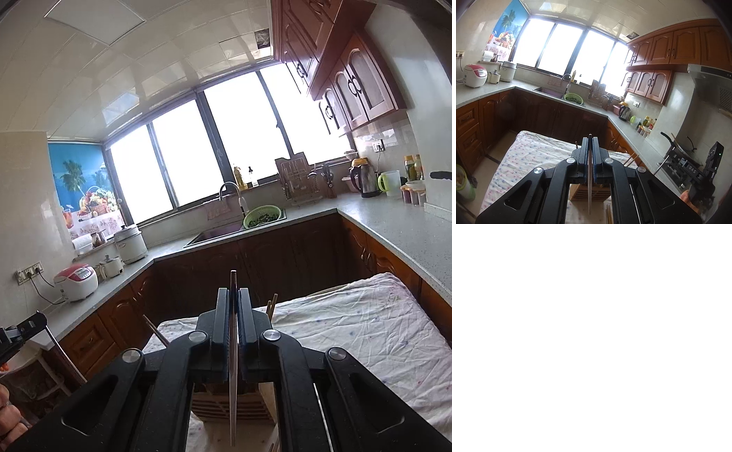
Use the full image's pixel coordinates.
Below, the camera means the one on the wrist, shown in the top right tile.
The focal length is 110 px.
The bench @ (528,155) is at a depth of 409mm.
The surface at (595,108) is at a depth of 1711mm.
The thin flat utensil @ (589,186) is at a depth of 105mm.
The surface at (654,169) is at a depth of 556mm.
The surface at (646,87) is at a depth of 1260mm.
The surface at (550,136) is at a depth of 1497mm.
